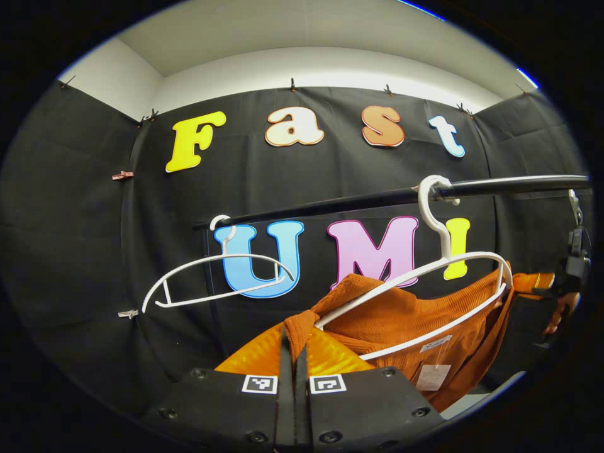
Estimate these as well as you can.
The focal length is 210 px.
What is the distance between the camera and the spot at (319, 105)? Use a full sentence.
=> The camera's distance to the spot at (319, 105) comes out to 75.4 cm.
Measured from the camera, is the spot at (333, 85) farther than the spot at (316, 375)? Reply YES or NO.
=> YES
How far does the spot at (185, 293) lie from the point of view of this shot? Use a full sentence.
=> The camera's distance to the spot at (185, 293) comes out to 67.1 cm.
